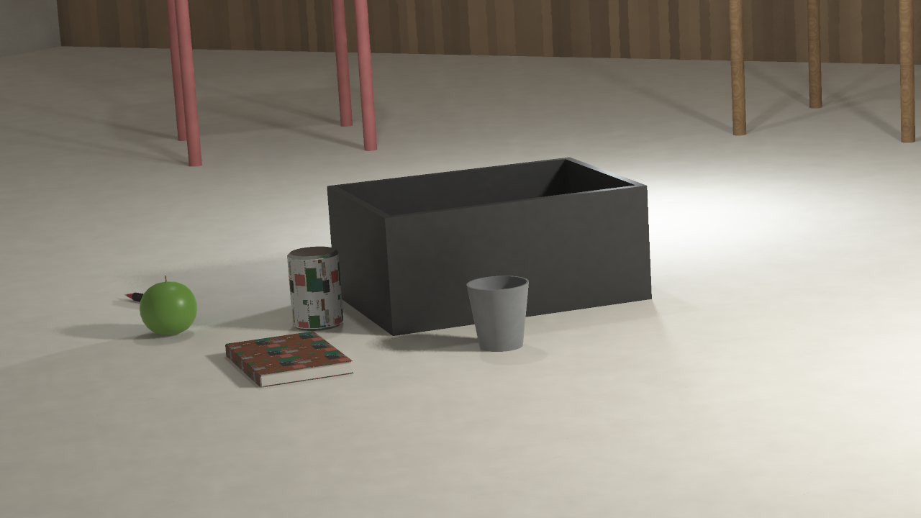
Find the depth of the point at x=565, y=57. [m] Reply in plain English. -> From where the picture was taken, the point at x=565, y=57 is about 6.00 m away.
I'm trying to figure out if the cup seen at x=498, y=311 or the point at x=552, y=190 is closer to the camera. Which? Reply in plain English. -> The cup seen at x=498, y=311 and the point at x=552, y=190 differ in depth, and the closer of them is the cup seen at x=498, y=311.
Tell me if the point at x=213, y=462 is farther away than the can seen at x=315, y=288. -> Nope.
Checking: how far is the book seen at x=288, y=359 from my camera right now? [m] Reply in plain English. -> The book seen at x=288, y=359 has a depth from the camera of 2.85 m.
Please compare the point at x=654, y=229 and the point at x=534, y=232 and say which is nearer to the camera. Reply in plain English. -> Checking the point at x=654, y=229 against the point at x=534, y=232, the one with less depth is the point at x=534, y=232.
